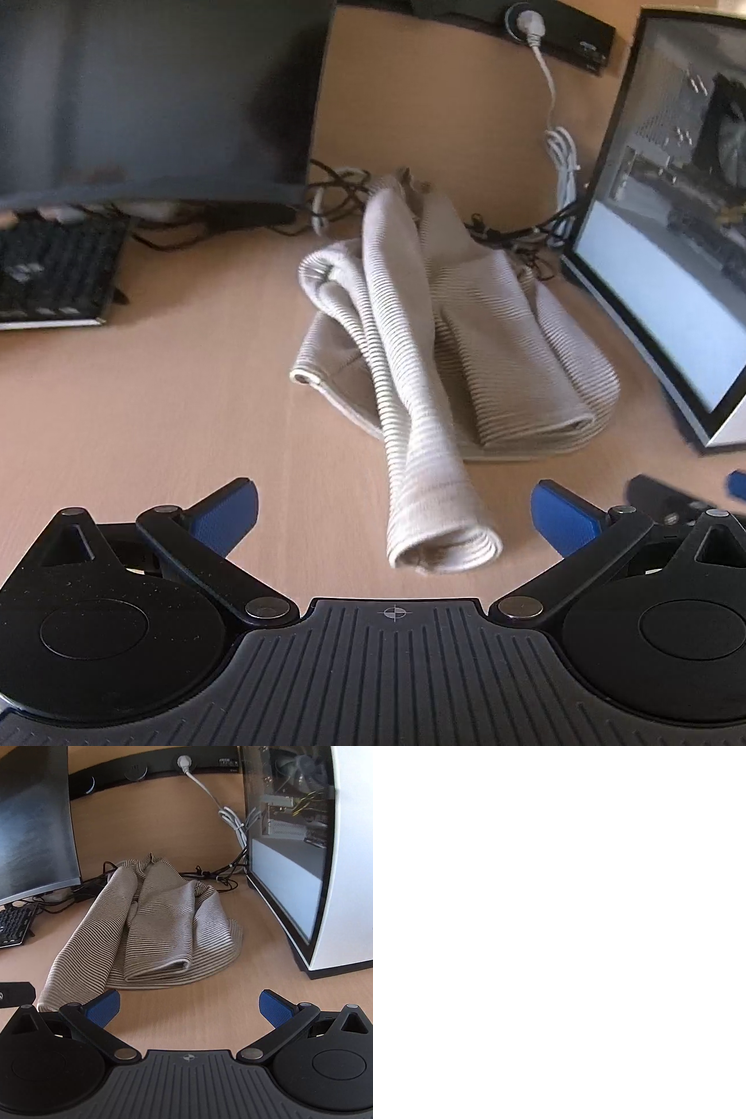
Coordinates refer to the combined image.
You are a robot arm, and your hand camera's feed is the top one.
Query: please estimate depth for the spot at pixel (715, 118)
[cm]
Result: About 28.4 cm.
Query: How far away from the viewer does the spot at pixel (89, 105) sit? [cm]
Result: About 27.9 cm.
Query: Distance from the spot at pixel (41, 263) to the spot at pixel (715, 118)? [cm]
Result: About 73.1 cm.
